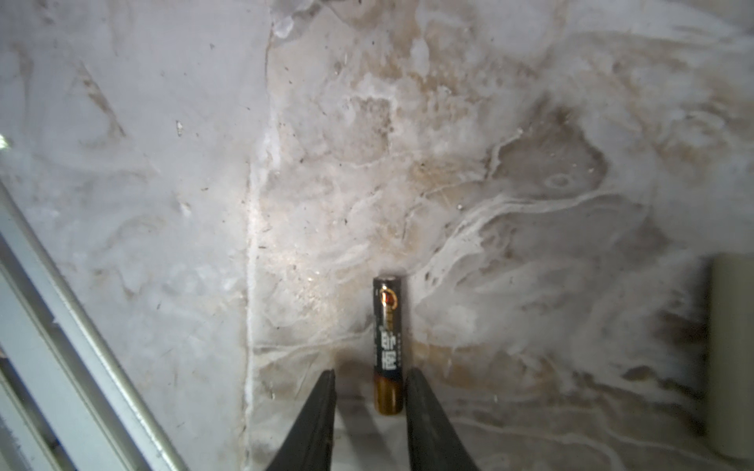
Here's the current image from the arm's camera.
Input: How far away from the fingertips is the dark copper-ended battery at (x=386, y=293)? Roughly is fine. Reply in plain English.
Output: From the end effector fingertips to the dark copper-ended battery at (x=386, y=293) it is 3 centimeters.
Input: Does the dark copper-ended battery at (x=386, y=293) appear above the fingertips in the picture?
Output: Yes.
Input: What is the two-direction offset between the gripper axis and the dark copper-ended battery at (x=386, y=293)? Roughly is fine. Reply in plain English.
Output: The sideways and vertical offset from the gripper's axis to the dark copper-ended battery at (x=386, y=293) is 1 centimeter to the right and 3 centimeters up.
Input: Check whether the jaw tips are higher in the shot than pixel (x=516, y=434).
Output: Yes.
